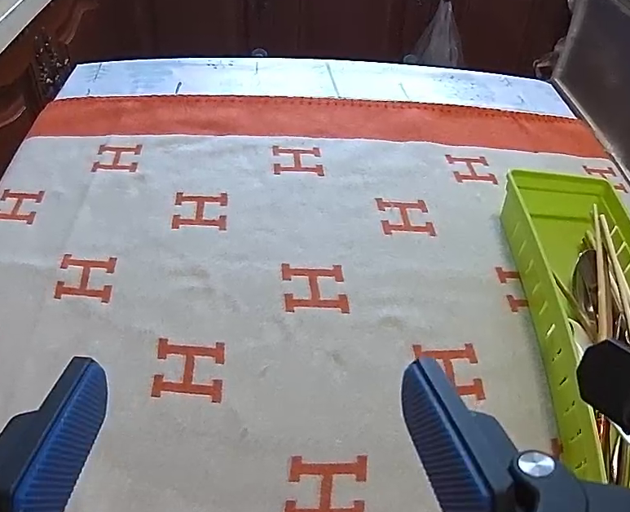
**So which is further, the spot at [536, 379] or the spot at [356, 125]?**
the spot at [356, 125]

**So which is further, the spot at [5, 31] or the spot at [98, 319]?**
the spot at [5, 31]

**So which is further, the spot at [350, 218] or the spot at [372, 25]?**
the spot at [372, 25]

**Give the depth of the spot at [517, 37] relative to the camera.**
109.7 centimetres

**How far is it from the spot at [372, 25] over to the spot at [98, 319]?**
97.4 centimetres

**The spot at [517, 37] and the spot at [536, 379]: distance?**
104.9 centimetres

**I want to know how far the spot at [356, 125] is from the spot at [350, 218].**
14.0 centimetres

